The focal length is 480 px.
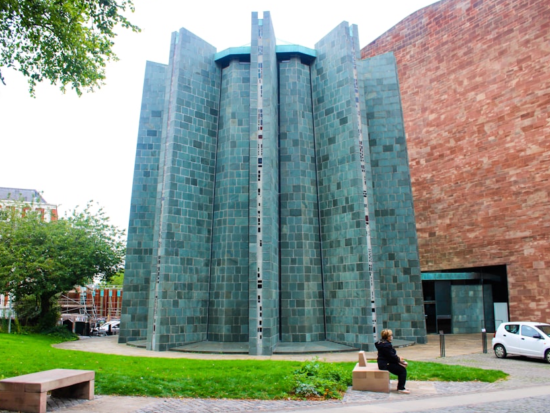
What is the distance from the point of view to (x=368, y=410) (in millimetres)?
8657

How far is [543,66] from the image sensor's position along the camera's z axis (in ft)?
88.2

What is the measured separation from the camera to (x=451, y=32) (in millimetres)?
32543

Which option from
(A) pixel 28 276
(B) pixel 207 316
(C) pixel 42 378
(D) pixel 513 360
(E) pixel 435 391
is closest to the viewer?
(C) pixel 42 378

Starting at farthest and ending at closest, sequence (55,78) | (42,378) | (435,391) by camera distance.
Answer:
(55,78), (435,391), (42,378)

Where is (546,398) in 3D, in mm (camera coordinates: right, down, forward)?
(5506, 3895, 9805)

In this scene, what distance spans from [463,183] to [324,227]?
44.2ft

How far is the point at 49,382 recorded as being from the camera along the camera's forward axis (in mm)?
7963

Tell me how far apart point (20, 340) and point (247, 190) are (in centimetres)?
1250

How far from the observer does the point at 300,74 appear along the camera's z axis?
24.0m

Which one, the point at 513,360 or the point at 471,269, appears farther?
the point at 471,269

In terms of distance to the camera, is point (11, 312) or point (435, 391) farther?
point (11, 312)

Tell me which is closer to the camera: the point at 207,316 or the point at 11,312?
the point at 207,316

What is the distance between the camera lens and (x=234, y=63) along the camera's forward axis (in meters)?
23.7

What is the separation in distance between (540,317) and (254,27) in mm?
21089

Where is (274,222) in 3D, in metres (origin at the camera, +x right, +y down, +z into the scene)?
(-0.01, 0.67, 20.69)

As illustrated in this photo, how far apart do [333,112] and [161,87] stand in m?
9.24

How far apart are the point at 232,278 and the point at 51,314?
13971 mm

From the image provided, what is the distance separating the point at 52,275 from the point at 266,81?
1636 centimetres

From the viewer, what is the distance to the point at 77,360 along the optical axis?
46.7ft

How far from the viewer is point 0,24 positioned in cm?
1136

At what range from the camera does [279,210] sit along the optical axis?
73.0ft

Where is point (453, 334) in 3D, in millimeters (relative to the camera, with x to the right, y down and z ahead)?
(10626, 7626, 28747)
